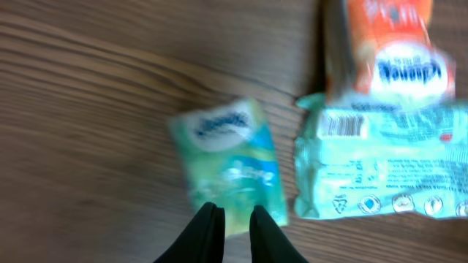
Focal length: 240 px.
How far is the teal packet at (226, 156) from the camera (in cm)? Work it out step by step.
Real span ≈ 8.0 cm
Edge pixels: (215, 108), (245, 231)
Apparent span = √((245 − 215)² + (231 − 108)²) = 127 px
Distance from the camera = focal length × real span / apparent span = 240 × 8.0 / 127 = 15.1 cm
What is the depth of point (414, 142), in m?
0.136
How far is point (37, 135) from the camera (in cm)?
14.9
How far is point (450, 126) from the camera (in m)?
0.132
